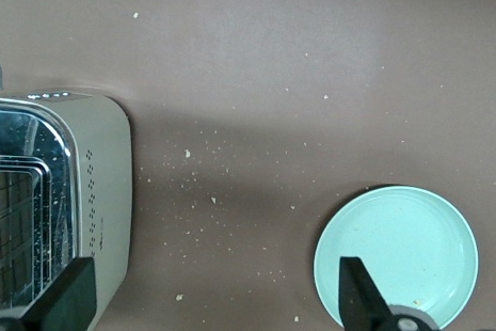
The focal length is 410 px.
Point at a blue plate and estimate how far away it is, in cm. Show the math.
Position in the image: (413, 240)
Endpoints: (316, 254), (477, 257)
Span in pixels = sqrt((477 - 316)^2 + (257 - 254)^2) = 161 px
Physical span ≈ 19.6 cm
Depth = focal length * physical span / span in pixels = 410 * 19.6 / 161 = 49.9 cm
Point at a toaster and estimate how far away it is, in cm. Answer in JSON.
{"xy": [17, 182], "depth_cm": 36.9}
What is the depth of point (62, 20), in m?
0.495
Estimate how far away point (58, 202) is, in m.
0.324
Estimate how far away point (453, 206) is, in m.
0.512
